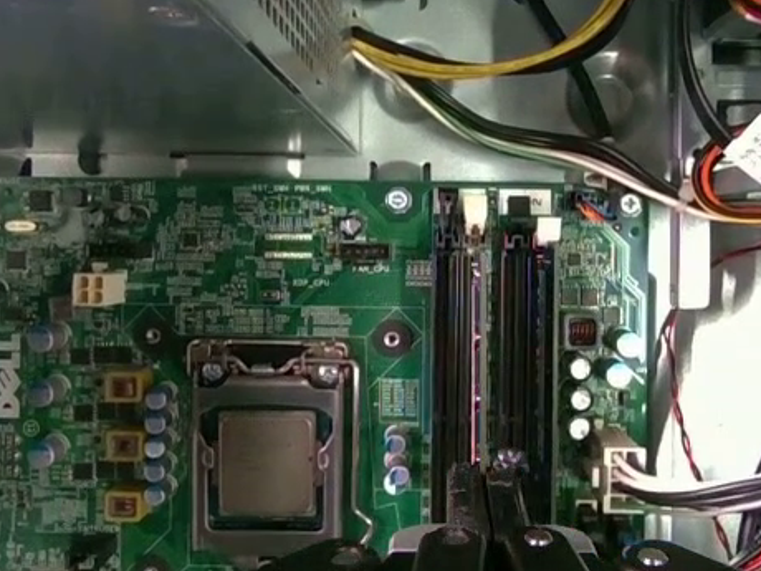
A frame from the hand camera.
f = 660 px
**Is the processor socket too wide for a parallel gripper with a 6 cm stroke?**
no

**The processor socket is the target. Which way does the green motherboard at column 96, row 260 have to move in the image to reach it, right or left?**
right

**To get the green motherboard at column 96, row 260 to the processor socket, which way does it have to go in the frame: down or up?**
down

